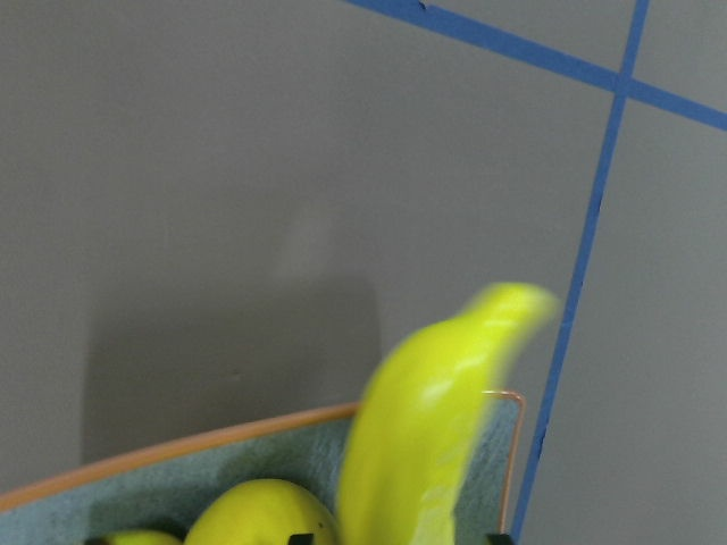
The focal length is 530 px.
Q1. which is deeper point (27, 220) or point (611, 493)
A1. Point (611, 493)

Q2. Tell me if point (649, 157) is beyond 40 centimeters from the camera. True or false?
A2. False

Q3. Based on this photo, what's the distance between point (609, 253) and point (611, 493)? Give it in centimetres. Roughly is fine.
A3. About 19 centimeters

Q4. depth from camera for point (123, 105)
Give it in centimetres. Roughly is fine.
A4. About 18 centimeters

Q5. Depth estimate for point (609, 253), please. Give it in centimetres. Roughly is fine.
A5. About 32 centimeters

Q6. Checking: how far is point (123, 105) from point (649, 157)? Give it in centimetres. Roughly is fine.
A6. About 29 centimeters

